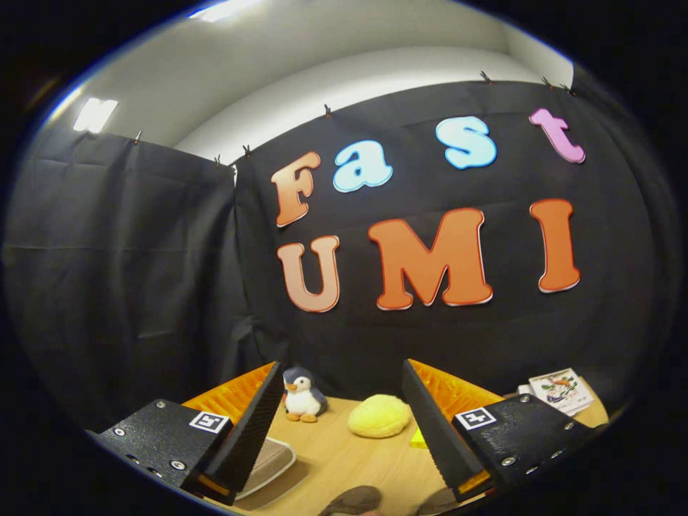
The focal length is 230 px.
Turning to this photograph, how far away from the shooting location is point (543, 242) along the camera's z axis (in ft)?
1.68

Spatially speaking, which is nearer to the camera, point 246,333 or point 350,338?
point 350,338

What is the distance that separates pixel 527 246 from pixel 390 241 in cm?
45.0

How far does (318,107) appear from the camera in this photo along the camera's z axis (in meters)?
1.00

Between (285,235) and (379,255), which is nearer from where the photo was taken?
(379,255)

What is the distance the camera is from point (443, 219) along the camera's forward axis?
675 millimetres

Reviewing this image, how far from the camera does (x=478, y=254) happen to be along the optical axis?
62.2 centimetres

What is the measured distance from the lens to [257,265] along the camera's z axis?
3.647 feet

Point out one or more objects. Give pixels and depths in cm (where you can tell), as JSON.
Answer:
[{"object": "toy penguin", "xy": [302, 395], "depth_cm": 60.2}, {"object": "pale lidded storage box", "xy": [269, 464]}, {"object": "printed card", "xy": [560, 389]}, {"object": "wooden bench", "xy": [373, 459]}, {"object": "shoes", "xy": [353, 499]}]

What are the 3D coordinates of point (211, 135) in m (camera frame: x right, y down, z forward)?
(-1.287, -1.401, 1.735)

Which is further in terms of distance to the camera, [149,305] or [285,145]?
[285,145]

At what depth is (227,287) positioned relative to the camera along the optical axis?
1.05m

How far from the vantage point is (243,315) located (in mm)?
1056

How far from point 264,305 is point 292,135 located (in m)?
0.99

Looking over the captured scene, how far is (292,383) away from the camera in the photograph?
598 mm

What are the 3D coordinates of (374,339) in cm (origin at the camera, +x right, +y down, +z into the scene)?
(11.1, 33.8, 80.4)

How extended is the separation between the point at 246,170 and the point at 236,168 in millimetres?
134

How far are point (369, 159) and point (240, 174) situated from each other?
33.17 inches
